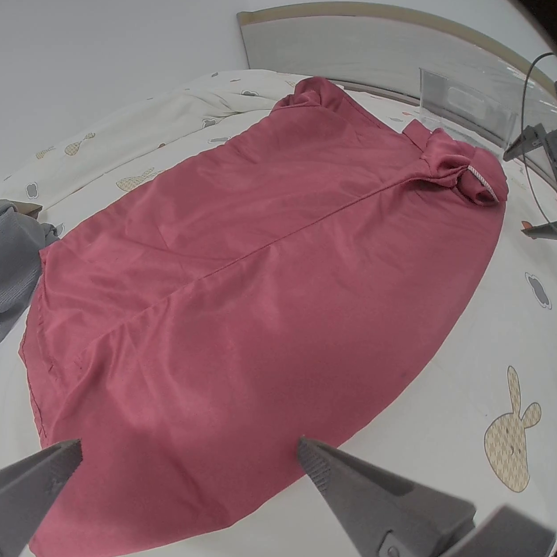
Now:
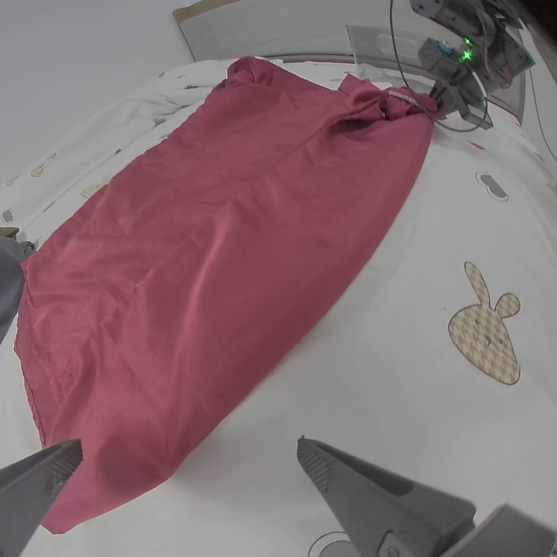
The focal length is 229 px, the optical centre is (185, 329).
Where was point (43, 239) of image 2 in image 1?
[69, 227]
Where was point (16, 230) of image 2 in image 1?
[39, 208]
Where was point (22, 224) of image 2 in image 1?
[47, 202]
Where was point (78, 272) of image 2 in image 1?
[107, 278]
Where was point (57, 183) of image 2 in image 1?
[91, 166]
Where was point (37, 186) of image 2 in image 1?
[69, 165]
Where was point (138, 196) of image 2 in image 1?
[187, 205]
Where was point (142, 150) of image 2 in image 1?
[188, 150]
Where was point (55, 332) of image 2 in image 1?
[72, 347]
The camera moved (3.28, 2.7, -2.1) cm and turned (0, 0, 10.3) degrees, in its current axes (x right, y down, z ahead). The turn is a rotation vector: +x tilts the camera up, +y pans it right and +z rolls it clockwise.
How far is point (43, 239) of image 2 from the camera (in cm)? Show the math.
Same point in image 1: (69, 227)
Lens distortion: too large to triangulate
Estimated depth: about 34.5 cm
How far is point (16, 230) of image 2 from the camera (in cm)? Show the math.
Same point in image 1: (39, 208)
Lens distortion: too large to triangulate
Estimated depth: about 41.1 cm
